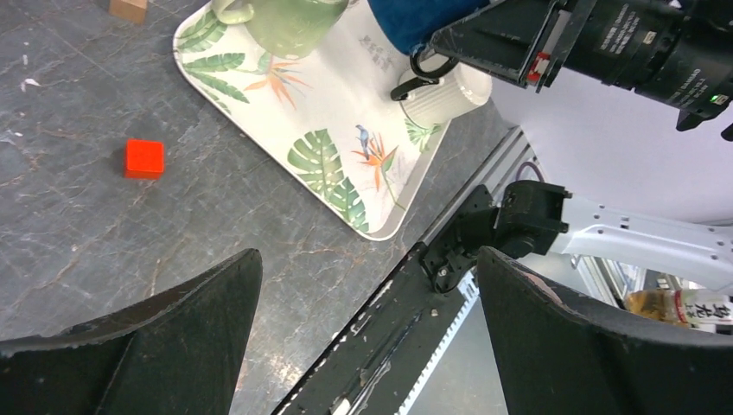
<question>Scanning the picture right to left like Arabic text, which would you reach first, the pale green mug at (289, 23) or the white ribbed mug at (436, 103)?</question>
<answer>the white ribbed mug</answer>
<question>If a vertical crop line were drawn between the pale green mug at (289, 23) and the white ribbed mug at (436, 103), which side, right or left, should you keep to retain the pale green mug at (289, 23)?</question>
<answer>left</answer>
